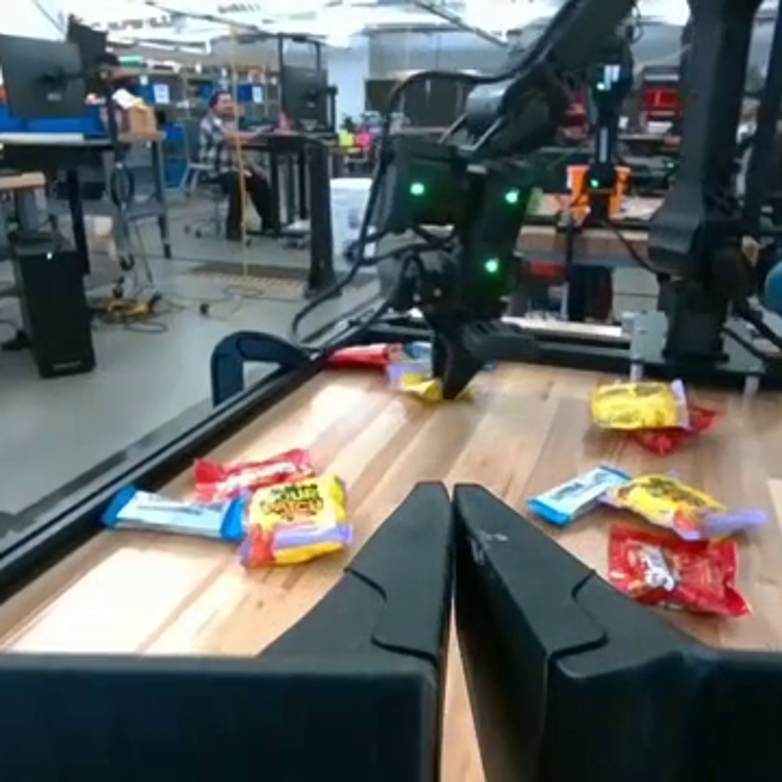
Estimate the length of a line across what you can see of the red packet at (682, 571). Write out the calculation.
Real size ≈ 6.7 cm
Endpoints: (609, 562), (734, 579)
Size in pixels = √((734 − 609)² + (579 − 562)²) = 126 px
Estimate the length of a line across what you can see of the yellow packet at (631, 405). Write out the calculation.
Real size ≈ 7.5 cm
Endpoints: (591, 405), (685, 405)
Size in pixels = 685 − 591 = 94 px
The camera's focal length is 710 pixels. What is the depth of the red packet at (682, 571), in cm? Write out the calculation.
Depth = focal length × real size ÷ size in pixels = 710 × 6.7 ÷ 126 = 37.8 cm
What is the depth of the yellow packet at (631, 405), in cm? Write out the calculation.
Depth = focal length × real size ÷ size in pixels = 710 × 7.5 ÷ 94 = 56.6 cm
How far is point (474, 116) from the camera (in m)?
0.57
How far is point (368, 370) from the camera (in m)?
0.74
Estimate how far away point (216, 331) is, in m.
3.98
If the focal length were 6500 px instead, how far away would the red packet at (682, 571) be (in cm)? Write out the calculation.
Depth = focal length × real size ÷ size in pixels = 6500 × 6.7 ÷ 126 = 345.6 cm
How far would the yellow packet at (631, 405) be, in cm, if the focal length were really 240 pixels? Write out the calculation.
Depth = focal length × real size ÷ size in pixels = 240 × 7.5 ÷ 94 = 19.1 cm
